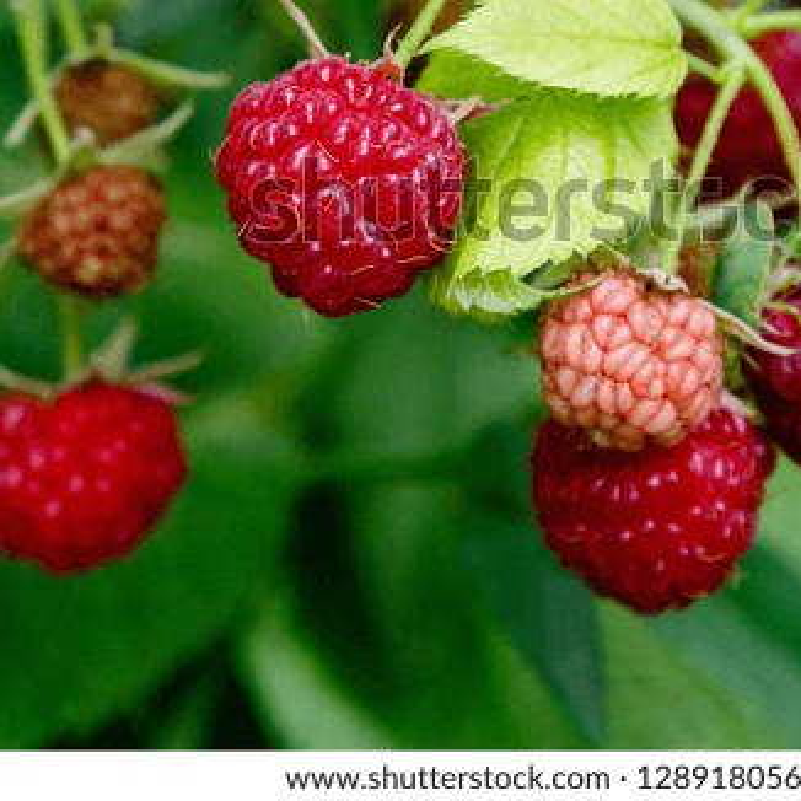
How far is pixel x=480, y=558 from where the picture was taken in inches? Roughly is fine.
Approx. 11 inches

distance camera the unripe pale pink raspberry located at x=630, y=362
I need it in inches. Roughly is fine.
Approx. 8 inches

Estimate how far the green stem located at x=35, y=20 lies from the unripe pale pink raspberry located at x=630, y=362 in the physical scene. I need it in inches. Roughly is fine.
Approx. 3 inches

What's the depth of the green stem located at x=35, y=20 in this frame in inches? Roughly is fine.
Approx. 9 inches

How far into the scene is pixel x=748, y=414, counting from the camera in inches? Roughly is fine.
Approx. 9 inches

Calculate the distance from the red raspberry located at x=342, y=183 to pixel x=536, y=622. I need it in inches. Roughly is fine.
Approx. 4 inches

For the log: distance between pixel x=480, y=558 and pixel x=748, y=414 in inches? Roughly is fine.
Approx. 3 inches

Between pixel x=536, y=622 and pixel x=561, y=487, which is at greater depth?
Pixel x=536, y=622

